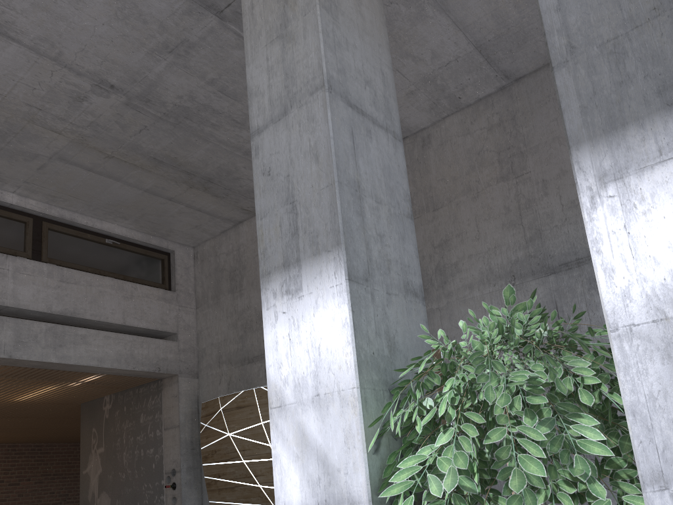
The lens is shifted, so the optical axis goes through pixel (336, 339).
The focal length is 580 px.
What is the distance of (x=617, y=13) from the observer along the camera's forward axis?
1.43 metres

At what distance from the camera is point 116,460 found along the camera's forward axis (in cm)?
821

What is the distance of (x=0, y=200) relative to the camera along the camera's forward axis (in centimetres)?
627

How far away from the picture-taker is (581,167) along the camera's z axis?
4.71 ft

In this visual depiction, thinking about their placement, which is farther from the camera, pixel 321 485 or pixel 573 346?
pixel 321 485

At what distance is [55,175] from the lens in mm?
6135

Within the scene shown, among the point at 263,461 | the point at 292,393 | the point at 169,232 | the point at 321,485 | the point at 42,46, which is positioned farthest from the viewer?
the point at 169,232

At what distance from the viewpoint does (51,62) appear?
458cm

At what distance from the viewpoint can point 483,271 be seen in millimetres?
5311

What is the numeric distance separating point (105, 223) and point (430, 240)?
163 inches

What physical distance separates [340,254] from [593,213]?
0.79 m

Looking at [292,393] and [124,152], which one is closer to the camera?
[292,393]

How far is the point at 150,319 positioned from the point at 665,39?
684 cm

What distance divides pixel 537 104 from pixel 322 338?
4312 millimetres

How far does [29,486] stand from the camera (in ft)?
43.5

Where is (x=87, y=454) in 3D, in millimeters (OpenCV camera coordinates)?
(-3785, 1739, 8747)

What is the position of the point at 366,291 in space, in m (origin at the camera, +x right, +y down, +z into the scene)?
(0.10, -0.16, 1.95)

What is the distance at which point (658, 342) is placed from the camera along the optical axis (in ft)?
4.19

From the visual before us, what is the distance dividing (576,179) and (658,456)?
0.69 meters

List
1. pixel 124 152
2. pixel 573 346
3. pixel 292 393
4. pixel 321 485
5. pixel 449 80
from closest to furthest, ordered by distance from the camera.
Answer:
pixel 573 346 → pixel 321 485 → pixel 292 393 → pixel 449 80 → pixel 124 152

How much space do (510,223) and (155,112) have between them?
3395 mm

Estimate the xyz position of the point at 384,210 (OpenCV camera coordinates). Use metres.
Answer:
(0.18, -0.48, 2.17)

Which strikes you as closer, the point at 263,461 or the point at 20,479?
the point at 263,461
